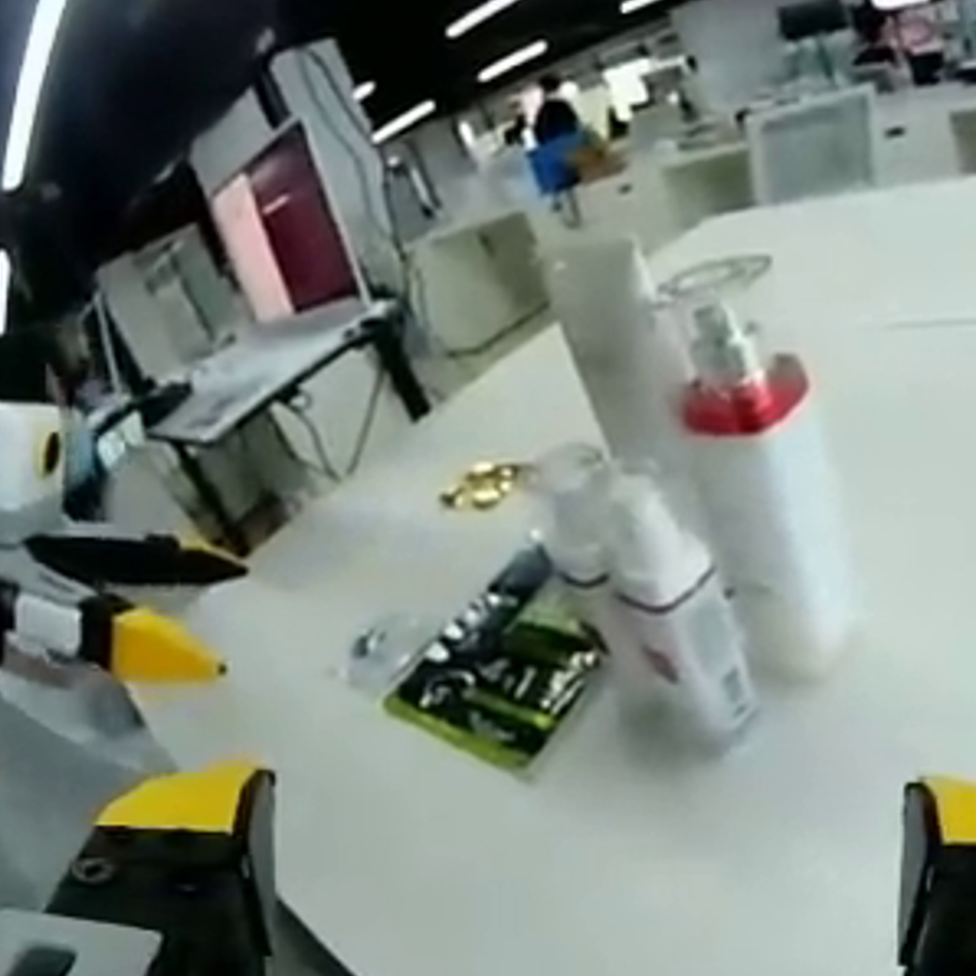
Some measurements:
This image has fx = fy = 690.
**Question:** What is the larger object in real life, the small bottle at pixel [666, 581] or the tall bottle at pixel [748, 407]?
**Answer:** tall bottle

**Question:** Compared to the tall bottle at pixel [748, 407], is the small bottle at pixel [666, 581] down or up on screen?
**Answer:** down

